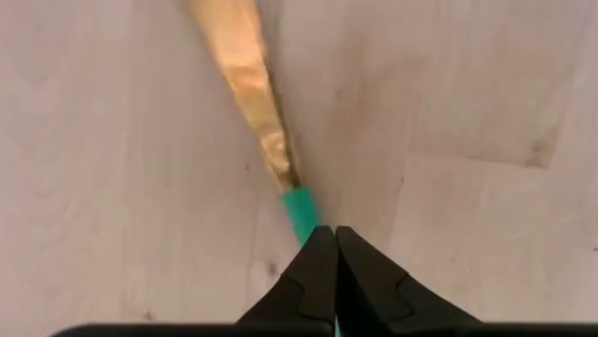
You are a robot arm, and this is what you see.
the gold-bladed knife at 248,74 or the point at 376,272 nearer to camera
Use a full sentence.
Comparing the gold-bladed knife at 248,74 with the point at 376,272, the nearer to the camera is the point at 376,272.
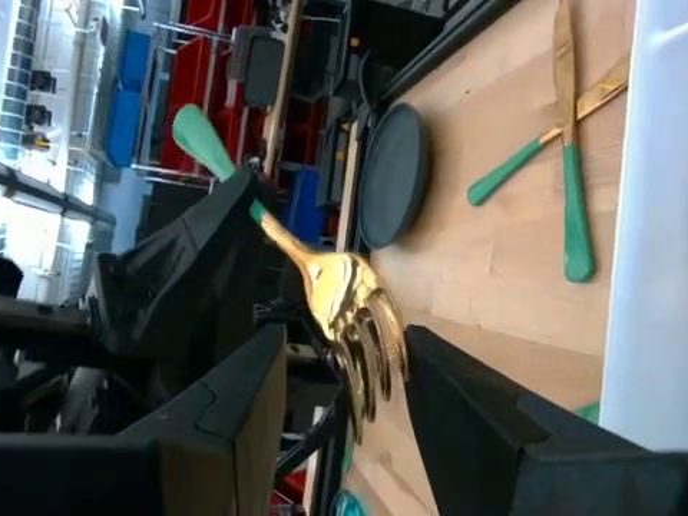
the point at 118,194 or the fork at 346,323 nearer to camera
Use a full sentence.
Comparing the point at 118,194 with the fork at 346,323, the nearer to the camera is the fork at 346,323.
